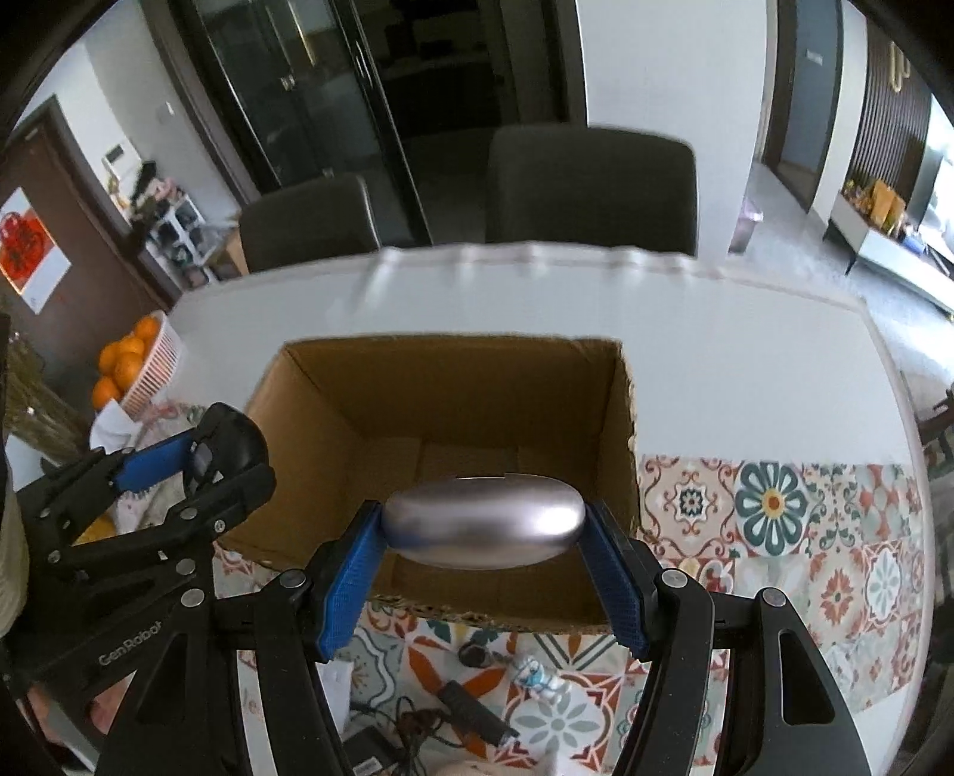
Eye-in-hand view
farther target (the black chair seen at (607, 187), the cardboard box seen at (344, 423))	the black chair
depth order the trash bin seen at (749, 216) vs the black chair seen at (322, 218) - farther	the trash bin
